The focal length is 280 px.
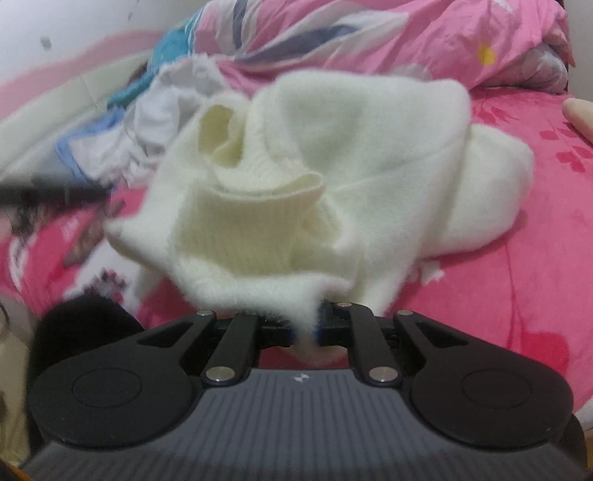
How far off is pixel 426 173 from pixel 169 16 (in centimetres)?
224.8

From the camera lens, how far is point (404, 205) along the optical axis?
0.154 m

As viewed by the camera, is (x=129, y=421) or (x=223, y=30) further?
(x=223, y=30)

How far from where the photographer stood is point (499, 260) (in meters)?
0.196

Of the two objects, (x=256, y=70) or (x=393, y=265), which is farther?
(x=256, y=70)

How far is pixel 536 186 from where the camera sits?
0.830 feet

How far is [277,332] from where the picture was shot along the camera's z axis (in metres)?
0.093

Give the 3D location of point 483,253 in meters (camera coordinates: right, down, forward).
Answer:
(0.160, 0.018, 0.208)

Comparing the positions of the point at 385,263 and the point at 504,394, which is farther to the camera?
the point at 385,263

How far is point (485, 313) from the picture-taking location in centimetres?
16.5

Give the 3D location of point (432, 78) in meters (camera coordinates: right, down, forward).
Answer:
(0.233, -0.279, 0.399)

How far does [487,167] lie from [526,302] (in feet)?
0.369

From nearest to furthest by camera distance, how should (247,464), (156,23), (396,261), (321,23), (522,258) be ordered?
(247,464), (396,261), (522,258), (321,23), (156,23)

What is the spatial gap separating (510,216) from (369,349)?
212 mm

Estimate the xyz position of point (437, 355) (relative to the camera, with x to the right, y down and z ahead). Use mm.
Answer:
(35, 31, 60)

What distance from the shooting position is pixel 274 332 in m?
0.092

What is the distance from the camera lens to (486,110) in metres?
0.366

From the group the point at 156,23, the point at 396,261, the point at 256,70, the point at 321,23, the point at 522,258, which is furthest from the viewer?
the point at 156,23

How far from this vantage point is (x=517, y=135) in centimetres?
31.8

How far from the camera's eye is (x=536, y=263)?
0.585 feet

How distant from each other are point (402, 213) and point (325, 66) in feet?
1.311

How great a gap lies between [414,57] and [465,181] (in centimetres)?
35.3

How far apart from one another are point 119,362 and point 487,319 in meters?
0.212
